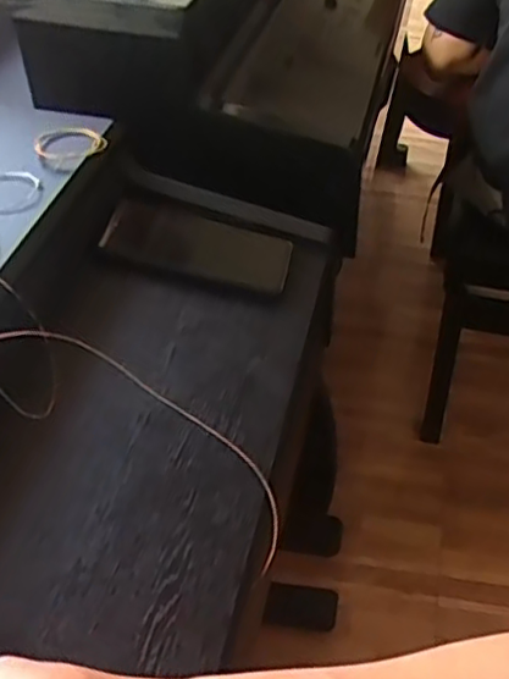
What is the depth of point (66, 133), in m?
0.623
